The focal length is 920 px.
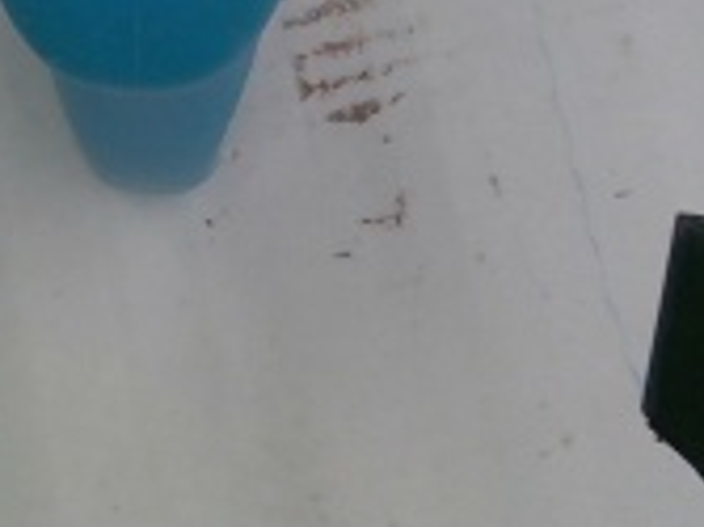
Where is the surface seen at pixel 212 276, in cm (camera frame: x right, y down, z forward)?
(-4.2, 0.4, 27.4)

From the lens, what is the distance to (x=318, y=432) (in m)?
0.278

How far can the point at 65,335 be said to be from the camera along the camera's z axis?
26.5 centimetres

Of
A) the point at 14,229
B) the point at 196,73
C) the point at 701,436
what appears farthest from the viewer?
the point at 14,229

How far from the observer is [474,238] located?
0.291m

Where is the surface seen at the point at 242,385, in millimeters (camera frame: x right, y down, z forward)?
(-33, 36, 274)

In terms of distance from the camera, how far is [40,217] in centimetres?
26.5

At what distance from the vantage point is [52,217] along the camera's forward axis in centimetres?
26.6

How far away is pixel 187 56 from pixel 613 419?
20.7 centimetres

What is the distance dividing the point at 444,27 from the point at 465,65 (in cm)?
1.4

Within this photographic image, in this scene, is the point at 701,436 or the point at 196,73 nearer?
the point at 701,436

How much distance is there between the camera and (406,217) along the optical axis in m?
0.287

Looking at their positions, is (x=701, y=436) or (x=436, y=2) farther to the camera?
(x=436, y=2)

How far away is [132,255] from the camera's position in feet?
0.885

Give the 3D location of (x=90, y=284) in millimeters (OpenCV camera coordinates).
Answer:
(-78, 7, 267)

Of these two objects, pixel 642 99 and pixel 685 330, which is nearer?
pixel 685 330

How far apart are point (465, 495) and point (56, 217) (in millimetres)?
146

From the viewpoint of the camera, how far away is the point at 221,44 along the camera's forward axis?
130 millimetres

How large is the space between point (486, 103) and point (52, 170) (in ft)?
0.442

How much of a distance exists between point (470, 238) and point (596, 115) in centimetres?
5.5

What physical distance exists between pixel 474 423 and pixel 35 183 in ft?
0.490

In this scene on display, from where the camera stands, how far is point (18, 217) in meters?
0.264

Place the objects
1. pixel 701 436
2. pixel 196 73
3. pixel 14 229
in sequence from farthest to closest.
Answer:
1. pixel 14 229
2. pixel 196 73
3. pixel 701 436
